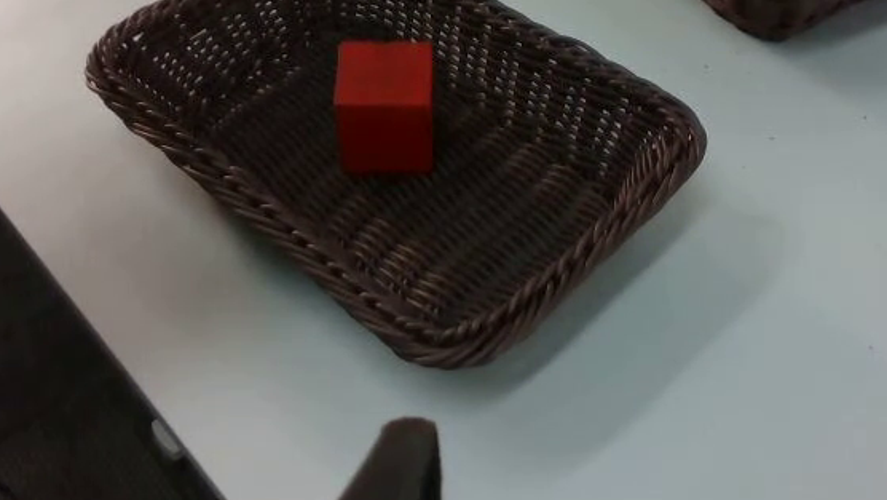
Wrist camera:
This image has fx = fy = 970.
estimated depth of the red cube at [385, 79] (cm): 49.1
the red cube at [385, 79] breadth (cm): 4.7
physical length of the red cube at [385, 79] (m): 0.066
